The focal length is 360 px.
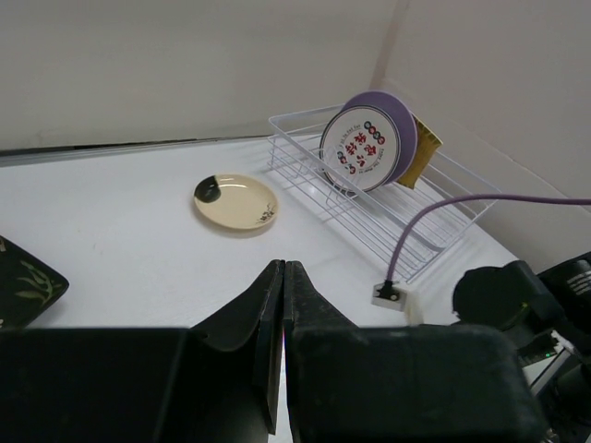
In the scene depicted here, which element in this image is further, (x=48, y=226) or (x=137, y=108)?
(x=137, y=108)

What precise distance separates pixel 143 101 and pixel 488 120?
738 mm

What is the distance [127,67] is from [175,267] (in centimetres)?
38.0

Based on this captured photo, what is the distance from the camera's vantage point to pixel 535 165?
759 millimetres

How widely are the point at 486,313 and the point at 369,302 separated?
284mm

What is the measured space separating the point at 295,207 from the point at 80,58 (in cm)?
43.8

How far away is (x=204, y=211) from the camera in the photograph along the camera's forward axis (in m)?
0.603

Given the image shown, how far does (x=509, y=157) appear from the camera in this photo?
795 millimetres

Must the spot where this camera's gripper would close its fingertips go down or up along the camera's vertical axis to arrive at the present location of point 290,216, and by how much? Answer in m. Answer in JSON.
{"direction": "up", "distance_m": 0.035}

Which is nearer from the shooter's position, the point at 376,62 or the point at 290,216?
the point at 290,216

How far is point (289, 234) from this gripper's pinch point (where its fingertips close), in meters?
0.487

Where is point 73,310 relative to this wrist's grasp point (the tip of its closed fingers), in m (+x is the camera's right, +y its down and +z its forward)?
(-0.266, 0.085, 0.284)

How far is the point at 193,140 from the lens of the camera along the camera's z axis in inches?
31.74

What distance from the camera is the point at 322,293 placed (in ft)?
1.826

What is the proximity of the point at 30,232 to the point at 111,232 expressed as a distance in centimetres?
10.1

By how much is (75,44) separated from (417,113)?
77.6 centimetres

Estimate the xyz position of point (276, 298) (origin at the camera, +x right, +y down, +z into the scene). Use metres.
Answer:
(-0.006, 0.020, 0.099)

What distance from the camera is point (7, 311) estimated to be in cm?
40.2

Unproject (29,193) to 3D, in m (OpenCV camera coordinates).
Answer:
(-0.414, -0.051, 0.550)

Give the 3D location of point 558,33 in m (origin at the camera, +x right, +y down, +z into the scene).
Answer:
(0.487, -0.362, 0.671)

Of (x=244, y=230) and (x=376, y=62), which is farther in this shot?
(x=376, y=62)

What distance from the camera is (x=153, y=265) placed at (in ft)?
1.681

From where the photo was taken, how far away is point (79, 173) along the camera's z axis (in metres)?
0.613

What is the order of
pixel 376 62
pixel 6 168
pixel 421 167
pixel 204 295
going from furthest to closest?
1. pixel 376 62
2. pixel 421 167
3. pixel 6 168
4. pixel 204 295

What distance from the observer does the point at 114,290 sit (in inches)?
18.41

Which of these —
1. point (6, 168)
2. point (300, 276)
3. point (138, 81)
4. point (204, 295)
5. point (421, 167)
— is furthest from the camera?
point (421, 167)

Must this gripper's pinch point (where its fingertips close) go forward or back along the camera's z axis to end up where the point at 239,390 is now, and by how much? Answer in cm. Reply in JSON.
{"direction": "back", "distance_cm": 9.4}
